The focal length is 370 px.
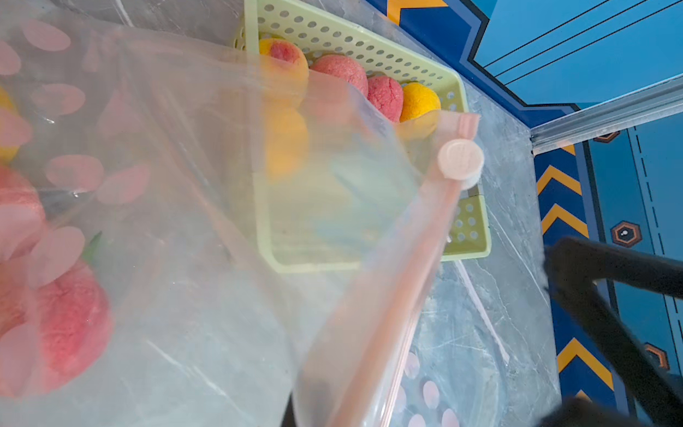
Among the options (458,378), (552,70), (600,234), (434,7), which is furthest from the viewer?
(600,234)

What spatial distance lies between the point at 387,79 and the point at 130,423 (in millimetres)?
367

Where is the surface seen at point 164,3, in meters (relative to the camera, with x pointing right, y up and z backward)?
(-0.158, 0.174, -0.304)

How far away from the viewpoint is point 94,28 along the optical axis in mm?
263

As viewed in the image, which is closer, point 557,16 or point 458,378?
point 458,378

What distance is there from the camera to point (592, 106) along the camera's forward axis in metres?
0.76

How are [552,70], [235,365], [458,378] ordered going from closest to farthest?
1. [235,365]
2. [458,378]
3. [552,70]

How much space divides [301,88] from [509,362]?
18.99 inches

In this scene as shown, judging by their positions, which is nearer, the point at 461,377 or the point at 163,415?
the point at 163,415

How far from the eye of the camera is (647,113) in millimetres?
706

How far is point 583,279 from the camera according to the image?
0.14m

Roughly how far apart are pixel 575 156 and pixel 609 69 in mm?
188

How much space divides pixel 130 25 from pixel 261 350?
0.907 feet

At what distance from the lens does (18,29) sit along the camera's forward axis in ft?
0.75

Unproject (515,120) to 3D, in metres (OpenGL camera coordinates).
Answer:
(0.343, 0.177, -0.755)

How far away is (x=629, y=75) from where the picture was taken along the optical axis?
2.212 feet

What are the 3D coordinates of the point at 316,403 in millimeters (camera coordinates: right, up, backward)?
(-6, -40, -85)

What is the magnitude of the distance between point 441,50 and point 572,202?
0.41 m

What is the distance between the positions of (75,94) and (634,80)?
33.39 inches

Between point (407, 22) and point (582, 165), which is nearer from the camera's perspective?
point (407, 22)

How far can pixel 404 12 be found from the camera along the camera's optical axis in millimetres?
556

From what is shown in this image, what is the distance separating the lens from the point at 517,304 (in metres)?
0.62

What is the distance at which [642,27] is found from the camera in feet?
1.88
